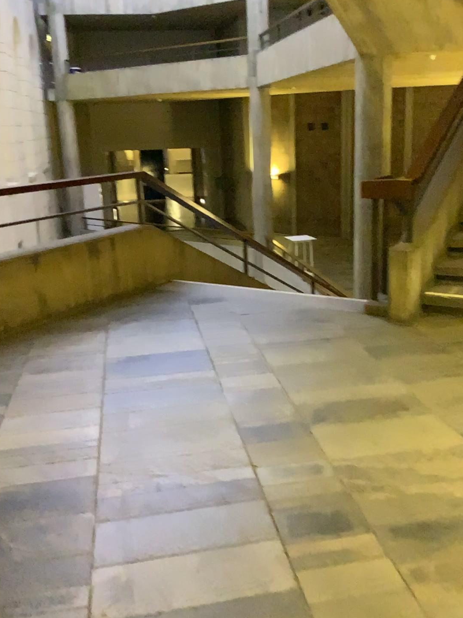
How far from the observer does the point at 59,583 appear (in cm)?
207

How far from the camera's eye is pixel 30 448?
9.69 ft

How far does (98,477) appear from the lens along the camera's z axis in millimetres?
2681

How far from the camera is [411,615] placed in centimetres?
186

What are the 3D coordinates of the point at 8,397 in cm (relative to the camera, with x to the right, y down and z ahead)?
(-113, 45, 352)

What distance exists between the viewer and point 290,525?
230cm

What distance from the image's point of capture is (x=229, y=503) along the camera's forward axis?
246 cm

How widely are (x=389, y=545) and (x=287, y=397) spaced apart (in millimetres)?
1270

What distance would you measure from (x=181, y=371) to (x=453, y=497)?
5.81 ft

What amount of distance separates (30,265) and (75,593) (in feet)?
10.2

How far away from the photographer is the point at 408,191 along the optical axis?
4.67m

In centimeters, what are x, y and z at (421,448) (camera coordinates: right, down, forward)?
(78, 57, 278)

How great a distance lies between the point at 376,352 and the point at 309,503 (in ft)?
5.45

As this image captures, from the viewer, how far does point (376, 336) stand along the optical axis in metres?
4.21

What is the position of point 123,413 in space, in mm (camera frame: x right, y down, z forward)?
(-512, 497, 3274)

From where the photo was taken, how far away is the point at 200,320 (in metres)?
4.73

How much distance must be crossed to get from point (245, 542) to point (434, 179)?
3.19 m
